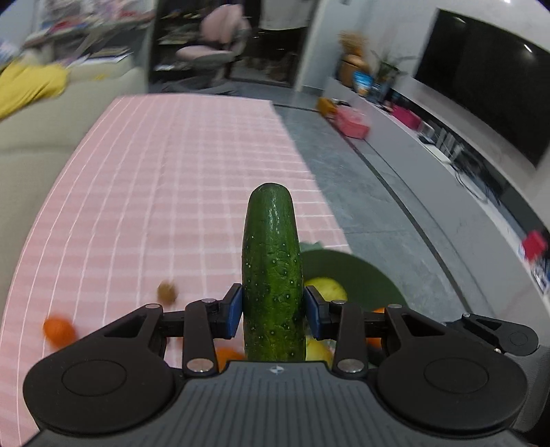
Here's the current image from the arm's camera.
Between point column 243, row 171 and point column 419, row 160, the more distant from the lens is point column 419, row 160.
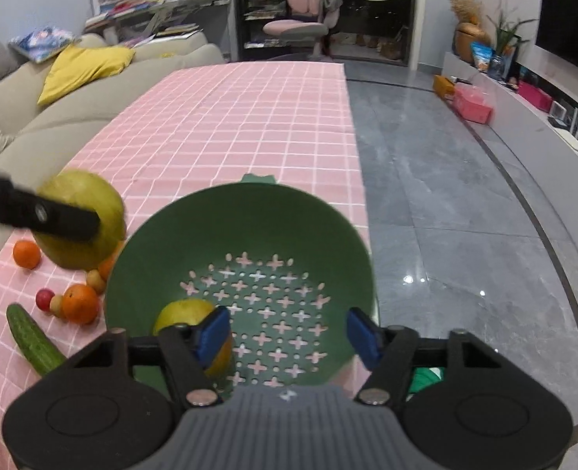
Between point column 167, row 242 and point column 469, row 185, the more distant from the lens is point column 469, row 185.
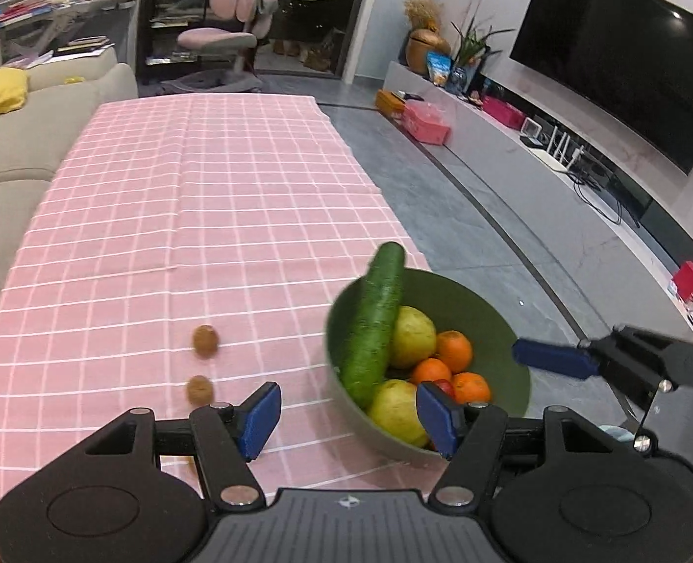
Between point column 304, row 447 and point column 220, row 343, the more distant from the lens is point column 220, row 343.
